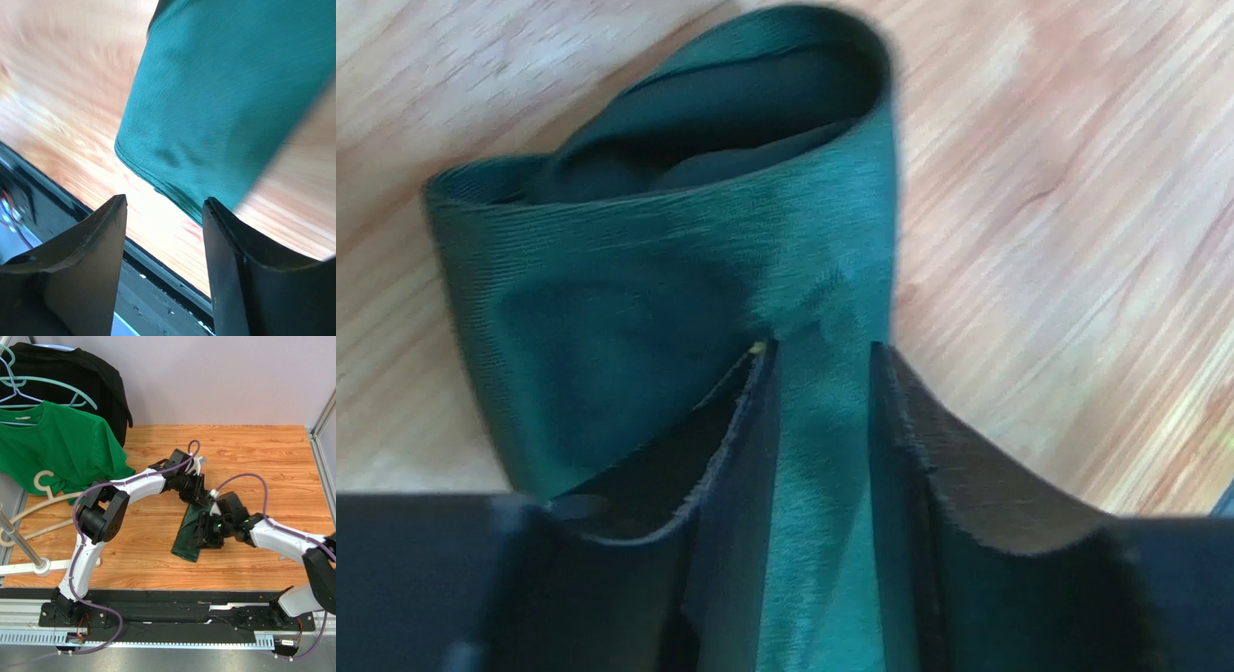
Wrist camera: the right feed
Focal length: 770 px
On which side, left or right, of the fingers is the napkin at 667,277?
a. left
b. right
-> a.
